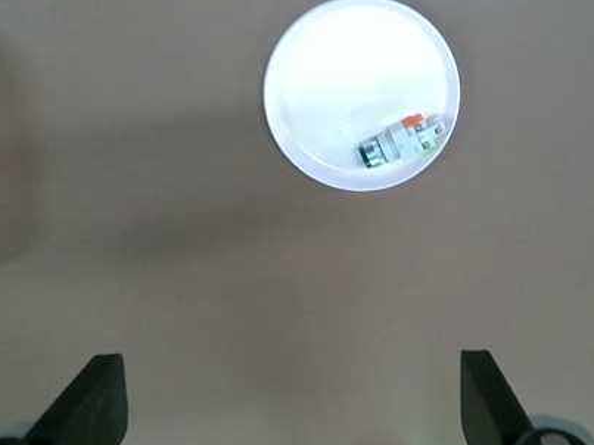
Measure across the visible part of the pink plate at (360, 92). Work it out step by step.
Real size ≈ 18.5 cm
Opposite edges: (264, 93), (459, 93)
Size in pixels = 459 - 264 = 195 px
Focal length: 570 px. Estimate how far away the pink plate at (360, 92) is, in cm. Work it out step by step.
Depth = focal length * real size / size in pixels = 570 * 18.5 / 195 = 54.1 cm
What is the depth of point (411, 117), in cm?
55.2
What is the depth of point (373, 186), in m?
0.562
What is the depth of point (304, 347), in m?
0.625
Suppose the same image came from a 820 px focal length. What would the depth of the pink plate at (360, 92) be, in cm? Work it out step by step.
Depth = focal length * real size / size in pixels = 820 * 18.5 / 195 = 77.8 cm
